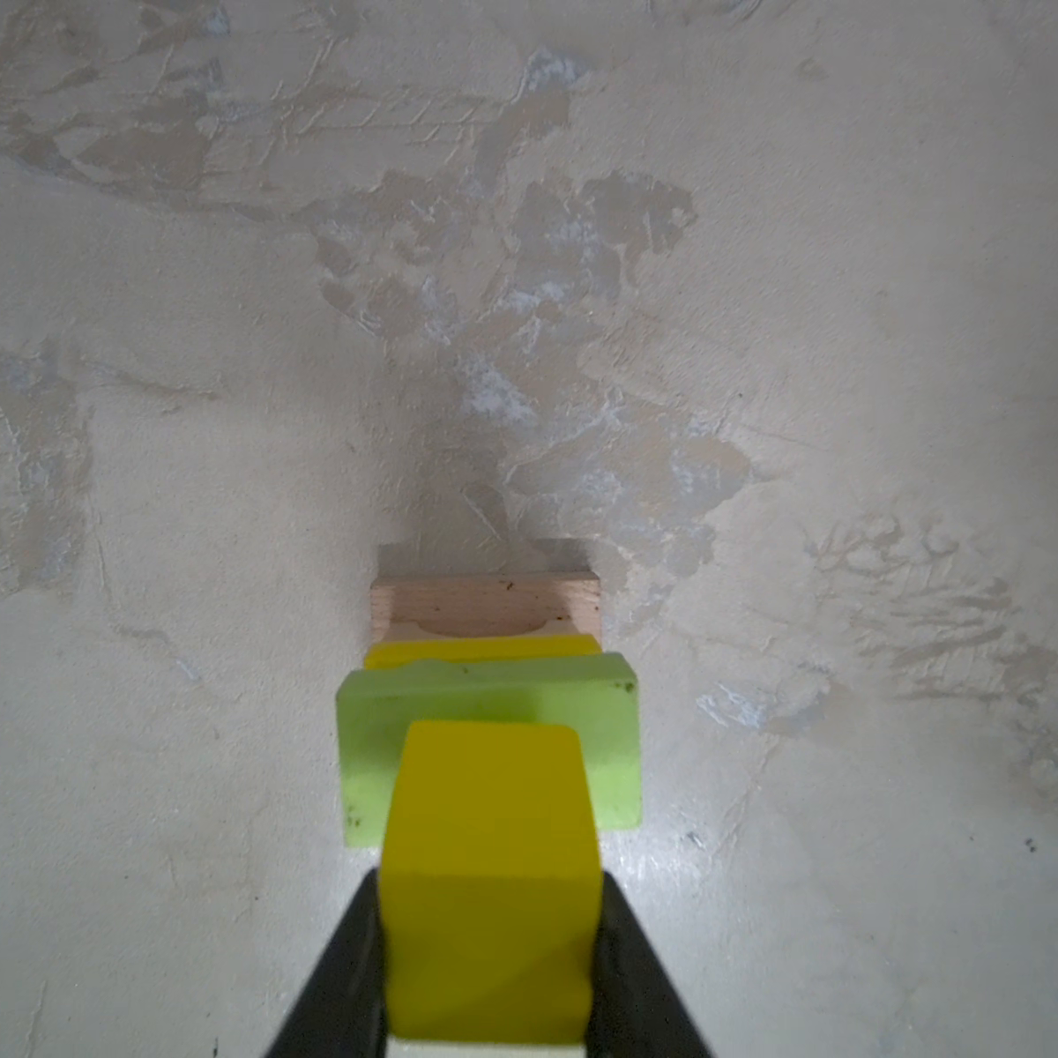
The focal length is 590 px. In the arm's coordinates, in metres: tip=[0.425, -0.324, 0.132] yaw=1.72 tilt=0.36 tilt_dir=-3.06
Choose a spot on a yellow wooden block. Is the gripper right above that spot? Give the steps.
Yellow wooden block: pixel (490, 846)
Going straight down, the gripper lands at: (484, 853)
Offset right in the picture ≈ 0.001 m
Offset up in the picture ≈ 0.011 m
Picture right, in the arm's axes = (cos(yaw), sin(yaw)) = (cos(1.72), sin(1.72)) = (-0.149, 0.989)
Picture up, in the arm's axes = (-sin(yaw), cos(yaw)) = (-0.989, -0.149)
Move = offset right * picture right + offset up * picture up = 0.001 * (-0.149, 0.989) + 0.011 * (-0.989, -0.149) = (-0.011, -0.001) m
New position = tip + move = (0.425, -0.324) + (-0.011, -0.001) = (0.414, -0.325) m
Length of the move = sqrt((-0.011)^2 + (-0.001)^2) = 0.011 m
Lined up (within 0.02 m)? 0.011 < 0.02, so yes
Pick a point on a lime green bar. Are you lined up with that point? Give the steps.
Lime green bar: pixel (578, 692)
Going straight down, the gripper lands at: (484, 853)
Offset right in the picture ≈ 0.019 m
Offset up in the picture ≈ 0.015 m
Picture right, in the arm's axes = (cos(yaw), sin(yaw)) = (cos(1.72), sin(1.72)) = (-0.149, 0.989)
Picture up, in the arm's axes = (-sin(yaw), cos(yaw)) = (-0.989, -0.149)
Move = offset right * picture right + offset up * picture up = 0.019 * (-0.149, 0.989) + 0.015 * (-0.989, -0.149) = (-0.018, 0.017) m
New position = tip + move = (0.425, -0.324) + (-0.018, 0.017) = (0.407, -0.307) m
Length of the move = sqrt((-0.018)^2 + 0.017^2) = 0.025 m
Lined up (within 0.02 m)? 0.025 >= 0.02, so no
